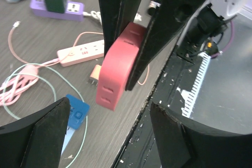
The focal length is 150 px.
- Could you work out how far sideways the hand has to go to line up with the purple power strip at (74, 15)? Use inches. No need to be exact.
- Left: 5 in
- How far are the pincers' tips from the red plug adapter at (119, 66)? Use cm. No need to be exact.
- 6 cm
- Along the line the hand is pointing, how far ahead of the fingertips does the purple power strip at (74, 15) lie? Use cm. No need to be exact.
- 40 cm
